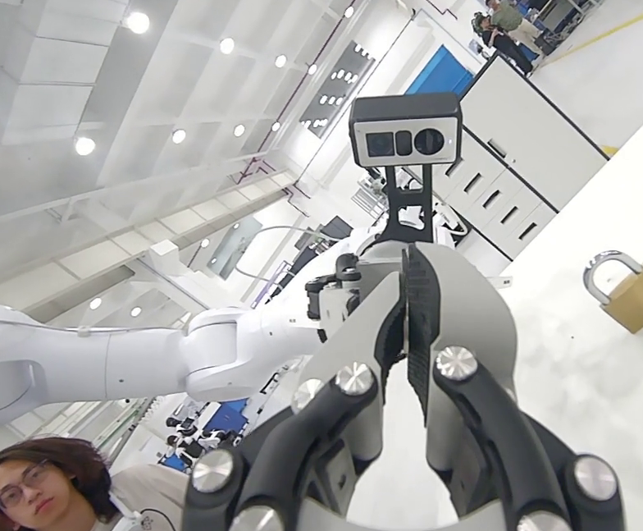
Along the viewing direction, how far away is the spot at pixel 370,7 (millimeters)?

Roughly 5932 mm.

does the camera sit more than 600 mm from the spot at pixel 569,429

no

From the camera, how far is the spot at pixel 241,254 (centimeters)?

I'd estimate 651 cm.

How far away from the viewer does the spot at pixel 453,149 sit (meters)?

I'd estimate 0.22 m.

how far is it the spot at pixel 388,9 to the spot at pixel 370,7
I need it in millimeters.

The distance is about 284 mm.

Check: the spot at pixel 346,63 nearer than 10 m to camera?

yes

